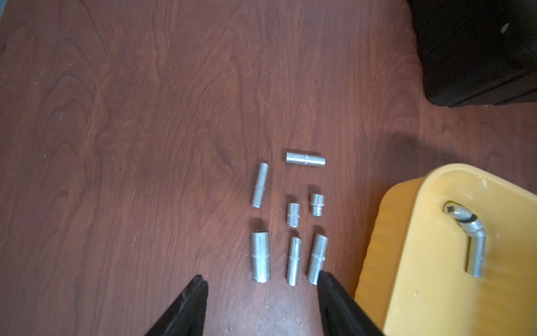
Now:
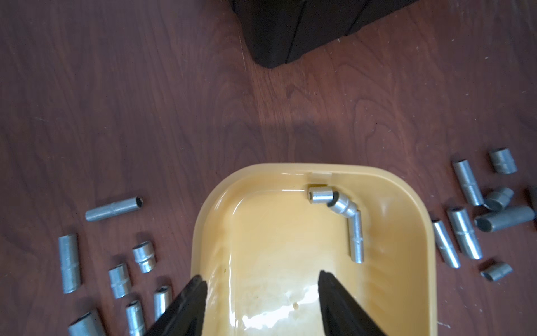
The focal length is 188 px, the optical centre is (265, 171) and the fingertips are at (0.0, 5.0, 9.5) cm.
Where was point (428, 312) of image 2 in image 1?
out of view
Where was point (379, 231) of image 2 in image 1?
[501, 257]
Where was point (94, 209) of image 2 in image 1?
[291, 153]
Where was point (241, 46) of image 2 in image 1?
[417, 82]
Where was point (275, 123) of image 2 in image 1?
[428, 145]
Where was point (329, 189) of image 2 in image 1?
[467, 210]
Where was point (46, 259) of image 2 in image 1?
[238, 176]
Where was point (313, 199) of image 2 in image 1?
[454, 213]
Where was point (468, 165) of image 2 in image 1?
out of view
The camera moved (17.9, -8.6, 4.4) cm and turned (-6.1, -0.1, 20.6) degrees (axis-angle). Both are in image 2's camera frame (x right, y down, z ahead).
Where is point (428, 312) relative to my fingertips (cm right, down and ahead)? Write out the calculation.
Match in image 1: out of view, so can't triangulate
Depth ≈ 13.6 cm
Right of the camera ≈ 11.9 cm
Down from the camera ≈ 9.6 cm
Offset = (right, down, depth) − fingertips = (11.9, 9.6, 13.6) − (0.0, 5.0, 9.5) = (11.9, 4.6, 4.1) cm
Would the fingertips close on that exact spot? no
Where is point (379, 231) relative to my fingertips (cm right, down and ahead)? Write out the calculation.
Match in image 1: (501, 257)
Lens distortion: small
With the camera's turn undone = (501, 257) rotated by (6.1, 0.1, -20.6) degrees = (509, 149)
Disparity in x = 509 − 379 = 130 px
Pixels from centre = 509 − 265 = 244 px
Depth = (focal length × move right − pixels from centre × move ahead) / disparity = (188 × 17.9 − 244 × 4.4) / 130 = (3365.2 − 1073.6) / 130 = 2291.6 / 130 = 17.6 cm
Right of the camera ≈ 10.7 cm
Down from the camera ≈ 5.3 cm
Offset = (right, down, depth) − fingertips = (10.7, 5.3, 17.6) − (0.0, 5.0, 9.5) = (10.7, 0.3, 8.1) cm
Would the fingertips close on that exact spot? no
